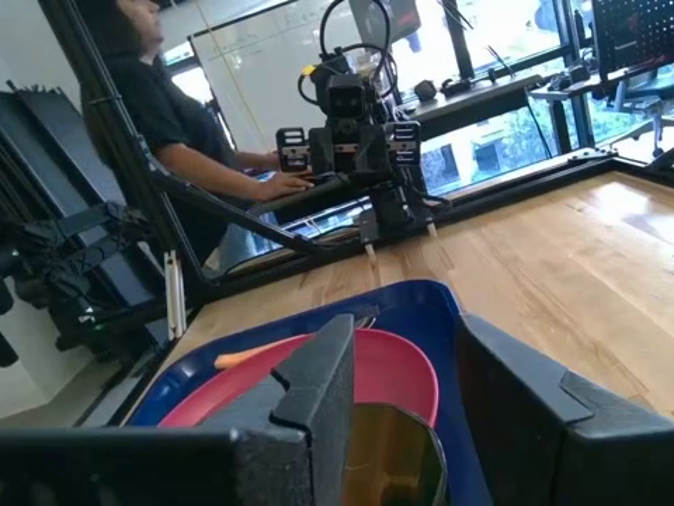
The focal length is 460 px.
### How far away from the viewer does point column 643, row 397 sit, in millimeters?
It's about 296 mm away.

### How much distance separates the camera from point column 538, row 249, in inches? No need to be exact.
Maybe 22 in.

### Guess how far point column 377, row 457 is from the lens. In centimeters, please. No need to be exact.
Looks like 21 cm.

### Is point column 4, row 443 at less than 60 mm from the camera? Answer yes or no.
yes

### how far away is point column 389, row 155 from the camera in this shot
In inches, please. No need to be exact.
Roughly 23 in.

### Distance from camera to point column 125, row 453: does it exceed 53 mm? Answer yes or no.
no

